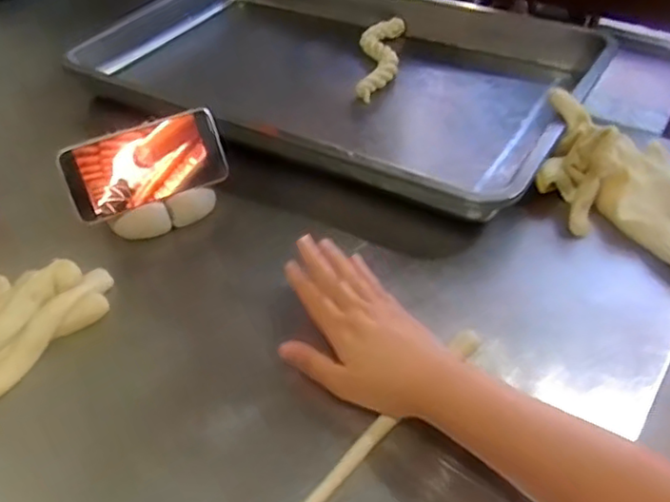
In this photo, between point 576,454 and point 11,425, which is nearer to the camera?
point 576,454

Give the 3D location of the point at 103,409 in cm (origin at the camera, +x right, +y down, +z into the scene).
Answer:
(-17.1, 11.7, 46.9)

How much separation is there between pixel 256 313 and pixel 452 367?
0.165 m

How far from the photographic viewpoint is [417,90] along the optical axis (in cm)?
83.2

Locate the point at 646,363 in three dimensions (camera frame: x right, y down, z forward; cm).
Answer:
(25.1, 9.2, 55.3)

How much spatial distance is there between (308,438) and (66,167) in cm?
34.5

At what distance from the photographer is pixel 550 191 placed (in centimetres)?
67.7

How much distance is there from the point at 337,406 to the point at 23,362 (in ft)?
0.816

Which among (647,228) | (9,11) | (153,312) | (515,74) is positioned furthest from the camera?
(9,11)

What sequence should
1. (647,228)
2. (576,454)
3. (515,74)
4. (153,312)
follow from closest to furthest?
1. (576,454)
2. (153,312)
3. (647,228)
4. (515,74)

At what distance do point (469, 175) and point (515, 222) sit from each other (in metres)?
0.084

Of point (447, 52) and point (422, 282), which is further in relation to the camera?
point (447, 52)

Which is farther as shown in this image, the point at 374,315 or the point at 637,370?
the point at 637,370

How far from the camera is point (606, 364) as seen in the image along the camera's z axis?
1.879 ft

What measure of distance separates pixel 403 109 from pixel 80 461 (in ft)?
1.803

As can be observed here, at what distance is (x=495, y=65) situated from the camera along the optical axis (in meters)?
0.890

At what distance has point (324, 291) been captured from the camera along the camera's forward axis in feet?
1.716

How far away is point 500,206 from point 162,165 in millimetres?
322

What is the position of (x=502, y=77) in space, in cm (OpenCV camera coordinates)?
(20.6, -21.6, 85.2)

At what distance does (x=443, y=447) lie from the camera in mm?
475

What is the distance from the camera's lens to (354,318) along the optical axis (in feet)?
1.624

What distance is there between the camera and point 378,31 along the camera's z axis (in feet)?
3.019

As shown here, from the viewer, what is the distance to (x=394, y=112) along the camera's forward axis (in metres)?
0.807
